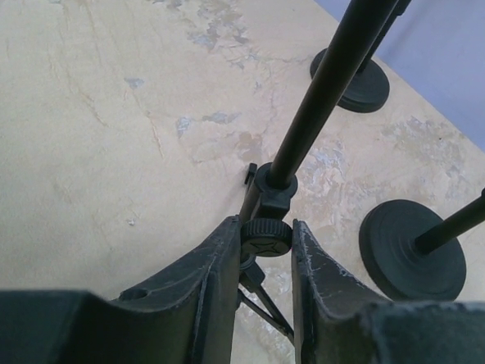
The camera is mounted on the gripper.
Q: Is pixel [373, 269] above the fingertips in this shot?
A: No.
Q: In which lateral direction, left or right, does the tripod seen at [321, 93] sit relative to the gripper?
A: Hmm, right.
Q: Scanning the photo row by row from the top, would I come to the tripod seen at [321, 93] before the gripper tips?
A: Yes.
